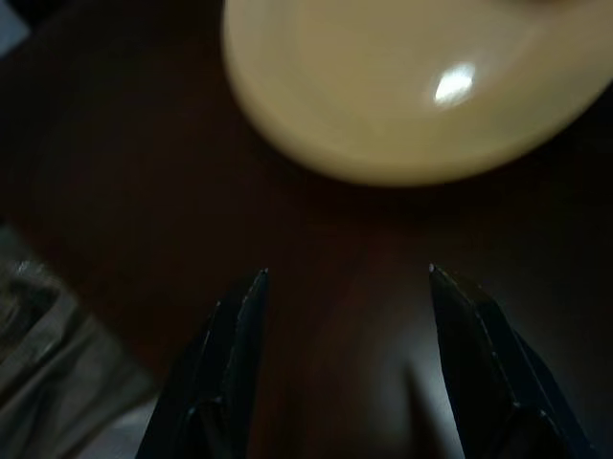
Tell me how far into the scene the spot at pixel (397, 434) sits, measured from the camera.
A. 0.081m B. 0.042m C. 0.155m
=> C.
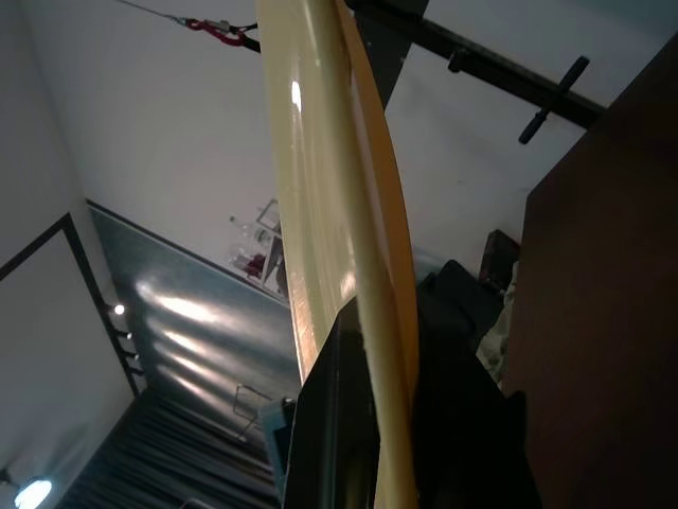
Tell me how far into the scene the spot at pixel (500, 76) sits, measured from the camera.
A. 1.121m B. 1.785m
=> A.
